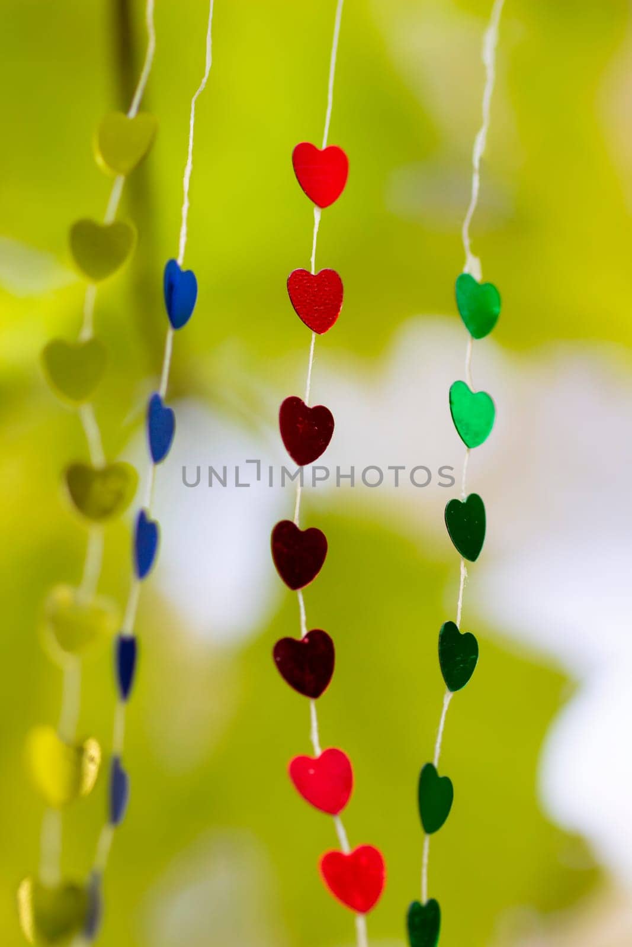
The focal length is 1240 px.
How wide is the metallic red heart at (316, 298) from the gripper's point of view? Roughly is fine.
2 centimetres
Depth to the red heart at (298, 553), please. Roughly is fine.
43 centimetres
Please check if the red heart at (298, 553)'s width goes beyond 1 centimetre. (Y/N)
Y
